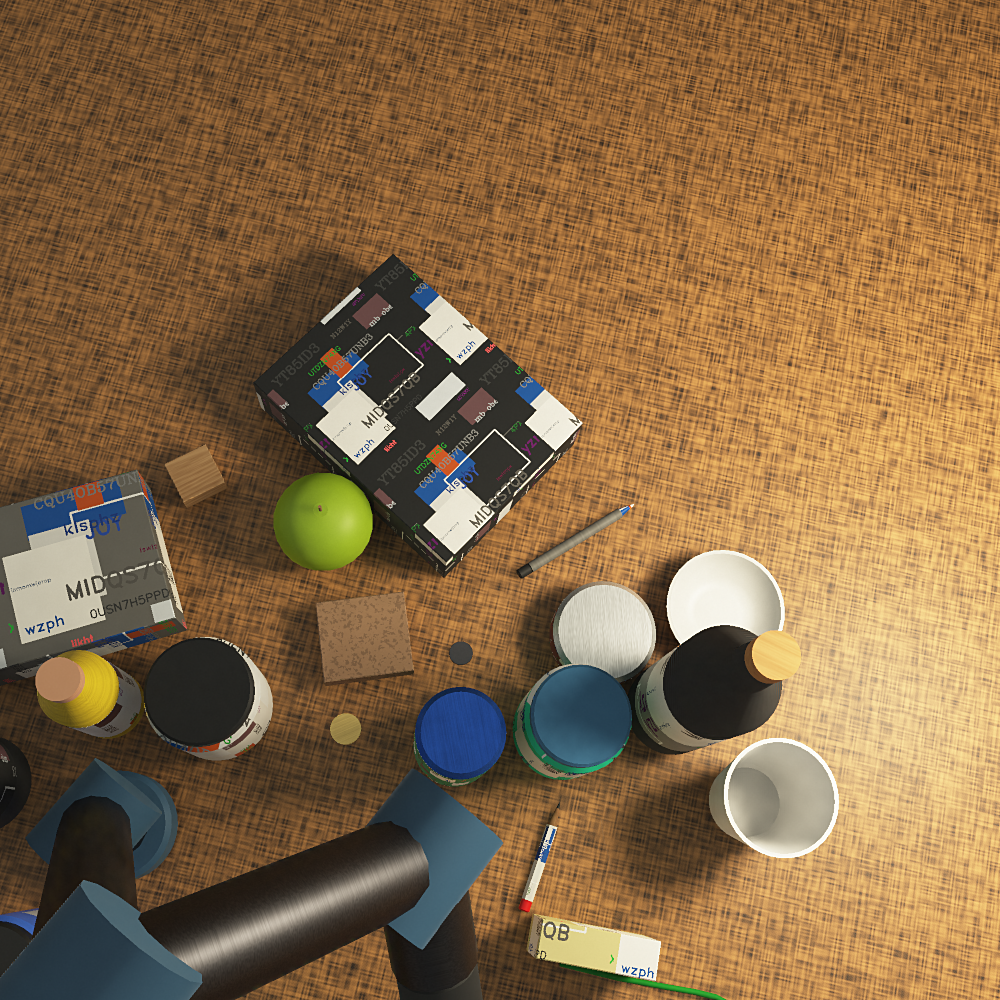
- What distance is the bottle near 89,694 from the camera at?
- From where the picture was taken, the bottle near 89,694 is about 86.8 cm away.
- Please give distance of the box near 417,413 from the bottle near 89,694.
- The 3D distance between the box near 417,413 and the bottle near 89,694 comes to 33.7 cm.
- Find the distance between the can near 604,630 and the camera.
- From the viewpoint of this photo, the can near 604,630 is 100.7 cm away.
